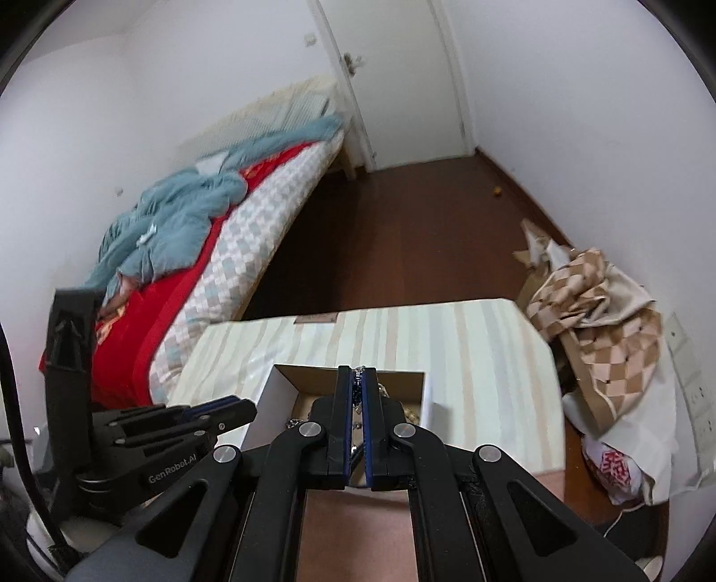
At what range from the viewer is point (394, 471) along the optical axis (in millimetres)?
64

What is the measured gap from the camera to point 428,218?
1.374 meters

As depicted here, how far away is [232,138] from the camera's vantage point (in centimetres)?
181.6

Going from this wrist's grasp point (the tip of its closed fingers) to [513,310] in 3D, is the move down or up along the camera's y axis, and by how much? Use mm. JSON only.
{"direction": "up", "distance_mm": 28}

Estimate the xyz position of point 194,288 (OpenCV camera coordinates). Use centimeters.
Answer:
(-38.8, -3.8, 58.1)

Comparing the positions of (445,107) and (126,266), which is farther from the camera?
(445,107)

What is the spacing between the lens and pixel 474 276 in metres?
1.008

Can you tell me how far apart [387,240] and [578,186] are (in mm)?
923

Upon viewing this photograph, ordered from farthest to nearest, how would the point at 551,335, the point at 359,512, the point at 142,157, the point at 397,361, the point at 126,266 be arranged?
the point at 142,157 → the point at 126,266 → the point at 551,335 → the point at 397,361 → the point at 359,512

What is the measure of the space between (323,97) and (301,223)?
38.30 inches

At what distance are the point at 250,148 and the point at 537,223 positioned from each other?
191.2cm

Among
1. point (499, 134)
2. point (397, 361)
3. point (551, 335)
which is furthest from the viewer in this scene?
point (499, 134)

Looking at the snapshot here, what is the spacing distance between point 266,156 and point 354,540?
1.883 meters

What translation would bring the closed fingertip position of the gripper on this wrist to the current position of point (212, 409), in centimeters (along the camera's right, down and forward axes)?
(-10.1, 3.7, 3.4)

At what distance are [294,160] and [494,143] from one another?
1.294 m

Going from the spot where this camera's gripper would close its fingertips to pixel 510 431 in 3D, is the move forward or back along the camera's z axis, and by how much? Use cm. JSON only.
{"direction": "forward", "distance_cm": 10.4}

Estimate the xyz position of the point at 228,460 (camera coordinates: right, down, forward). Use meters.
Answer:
(-0.034, 0.042, 0.060)

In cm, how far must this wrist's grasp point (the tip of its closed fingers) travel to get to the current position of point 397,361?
21.9

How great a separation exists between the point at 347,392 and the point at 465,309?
12.03 inches

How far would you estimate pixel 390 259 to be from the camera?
122.0 cm

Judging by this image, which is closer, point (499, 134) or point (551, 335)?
point (551, 335)

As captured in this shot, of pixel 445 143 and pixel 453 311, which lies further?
pixel 445 143

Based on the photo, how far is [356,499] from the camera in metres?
0.233

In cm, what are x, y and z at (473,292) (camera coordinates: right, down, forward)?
(43.5, -4.4, 95.8)

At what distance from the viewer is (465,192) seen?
4.844 ft

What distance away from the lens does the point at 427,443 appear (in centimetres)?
7.1

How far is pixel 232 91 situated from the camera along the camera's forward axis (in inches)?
61.64
